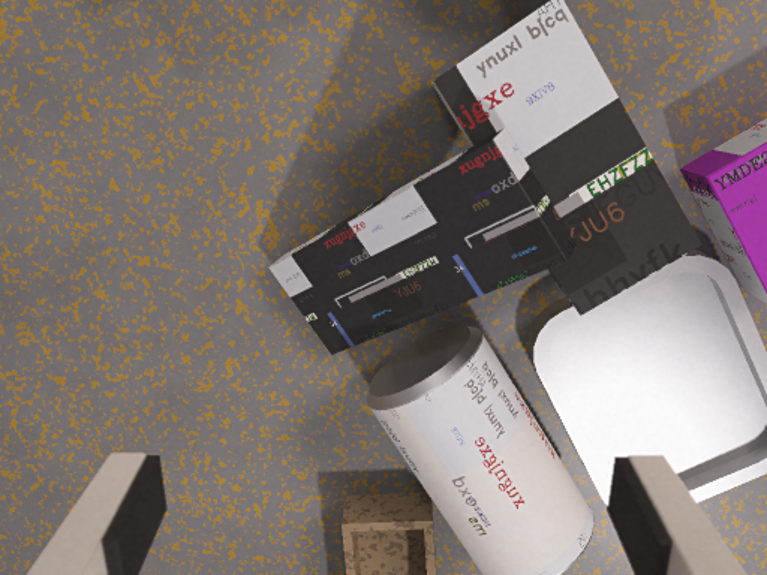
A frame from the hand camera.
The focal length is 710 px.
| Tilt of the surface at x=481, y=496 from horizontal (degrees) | 7 deg |
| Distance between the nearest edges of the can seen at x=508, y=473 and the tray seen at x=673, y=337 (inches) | 0.4 inches |
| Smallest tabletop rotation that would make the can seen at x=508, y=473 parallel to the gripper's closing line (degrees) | 58 deg |
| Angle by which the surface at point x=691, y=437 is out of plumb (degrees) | 90 deg |
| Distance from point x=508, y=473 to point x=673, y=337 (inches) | 4.6 inches |
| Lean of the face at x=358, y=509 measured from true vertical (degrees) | 0 deg |
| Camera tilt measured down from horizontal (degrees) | 74 deg |
